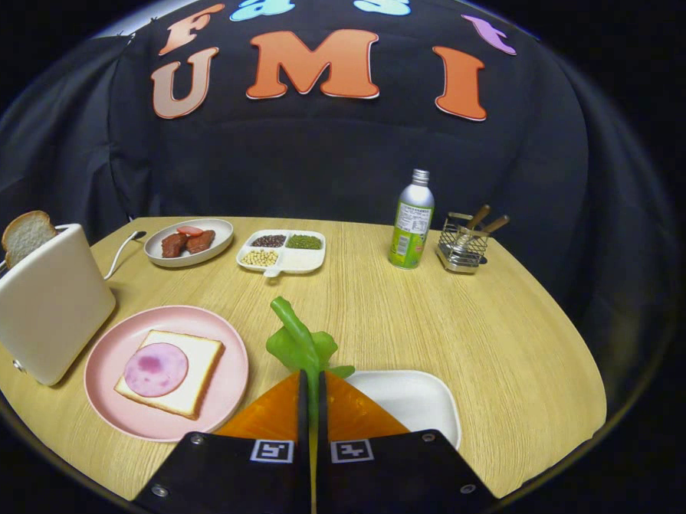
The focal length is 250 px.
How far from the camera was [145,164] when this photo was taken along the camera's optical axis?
0.72 metres

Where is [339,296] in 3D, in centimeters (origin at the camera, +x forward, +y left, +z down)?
(38.7, 0.5, 7.0)

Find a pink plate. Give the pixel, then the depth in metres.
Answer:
[111,353], 0.187 metres

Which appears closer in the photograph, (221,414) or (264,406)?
(264,406)

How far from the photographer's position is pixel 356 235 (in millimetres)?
610

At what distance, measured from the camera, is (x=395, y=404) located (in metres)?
0.21

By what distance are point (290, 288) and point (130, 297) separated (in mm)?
290

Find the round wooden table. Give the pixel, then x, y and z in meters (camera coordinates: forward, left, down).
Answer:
[430, 322], at (0.339, -0.129, 0.107)

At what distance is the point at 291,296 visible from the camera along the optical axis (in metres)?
0.38

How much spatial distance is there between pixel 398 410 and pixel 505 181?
30.11 inches

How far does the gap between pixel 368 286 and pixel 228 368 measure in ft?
0.87

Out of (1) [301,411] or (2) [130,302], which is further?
(2) [130,302]

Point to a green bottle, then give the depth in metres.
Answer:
(411, 220), 0.427 metres

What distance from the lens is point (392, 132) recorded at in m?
0.60

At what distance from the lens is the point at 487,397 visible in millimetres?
212

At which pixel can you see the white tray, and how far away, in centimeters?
(418, 395), 21.6 centimeters

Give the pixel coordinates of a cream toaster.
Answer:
(46, 311)

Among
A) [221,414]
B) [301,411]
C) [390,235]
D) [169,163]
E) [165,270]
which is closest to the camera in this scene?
[301,411]

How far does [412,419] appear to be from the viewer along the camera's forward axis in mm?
190

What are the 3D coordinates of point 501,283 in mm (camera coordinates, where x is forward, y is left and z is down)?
(442, -330, 54)

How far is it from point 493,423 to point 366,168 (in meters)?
0.70

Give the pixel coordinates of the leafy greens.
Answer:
(300,342)

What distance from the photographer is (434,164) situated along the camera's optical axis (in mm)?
639
